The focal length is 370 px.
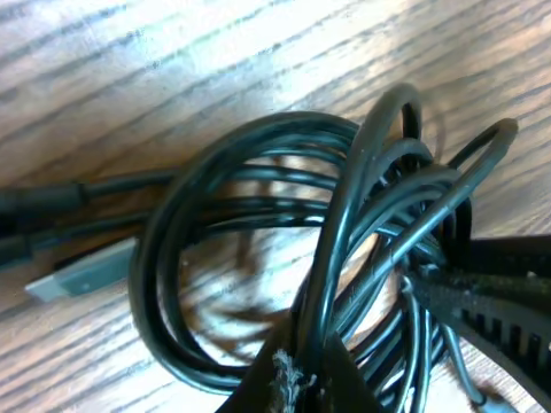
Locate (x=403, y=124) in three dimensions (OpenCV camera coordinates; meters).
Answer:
(0.040, -0.026, 0.114)

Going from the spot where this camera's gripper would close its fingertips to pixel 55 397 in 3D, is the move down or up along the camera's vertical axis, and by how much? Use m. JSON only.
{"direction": "down", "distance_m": 0.019}

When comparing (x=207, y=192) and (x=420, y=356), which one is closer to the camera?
(x=207, y=192)

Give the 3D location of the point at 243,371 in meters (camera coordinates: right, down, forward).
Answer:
(-0.009, 0.047, 0.108)

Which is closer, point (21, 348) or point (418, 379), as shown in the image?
point (21, 348)

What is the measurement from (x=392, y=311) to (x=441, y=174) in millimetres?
55

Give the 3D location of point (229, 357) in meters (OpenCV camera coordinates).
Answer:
(-0.014, 0.048, 0.119)

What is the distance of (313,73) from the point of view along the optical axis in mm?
106

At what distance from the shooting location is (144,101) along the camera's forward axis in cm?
9.7

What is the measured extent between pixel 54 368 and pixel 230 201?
0.07 metres

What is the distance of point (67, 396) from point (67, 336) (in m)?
0.02

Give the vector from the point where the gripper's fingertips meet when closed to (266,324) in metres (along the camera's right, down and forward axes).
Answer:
(-0.011, 0.004, 0.025)

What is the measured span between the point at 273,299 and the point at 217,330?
0.02 meters

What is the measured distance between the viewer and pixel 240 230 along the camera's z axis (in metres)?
0.11

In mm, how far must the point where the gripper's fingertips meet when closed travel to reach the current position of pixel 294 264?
28

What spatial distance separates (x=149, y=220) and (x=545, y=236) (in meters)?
0.10

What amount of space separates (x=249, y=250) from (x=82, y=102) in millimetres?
58

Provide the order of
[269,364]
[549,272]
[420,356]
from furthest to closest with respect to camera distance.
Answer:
[420,356] → [549,272] → [269,364]

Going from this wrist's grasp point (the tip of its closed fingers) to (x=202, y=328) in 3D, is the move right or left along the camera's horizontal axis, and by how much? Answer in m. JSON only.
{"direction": "left", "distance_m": 0.030}

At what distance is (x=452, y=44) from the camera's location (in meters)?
0.12

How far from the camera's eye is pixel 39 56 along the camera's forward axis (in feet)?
0.29

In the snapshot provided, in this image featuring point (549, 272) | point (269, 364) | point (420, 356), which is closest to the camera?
point (269, 364)

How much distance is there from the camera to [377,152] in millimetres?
84

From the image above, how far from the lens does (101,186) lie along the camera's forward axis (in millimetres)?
95

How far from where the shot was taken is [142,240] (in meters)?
0.09

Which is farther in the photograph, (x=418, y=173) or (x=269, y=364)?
(x=418, y=173)

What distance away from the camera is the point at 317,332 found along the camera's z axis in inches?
2.98
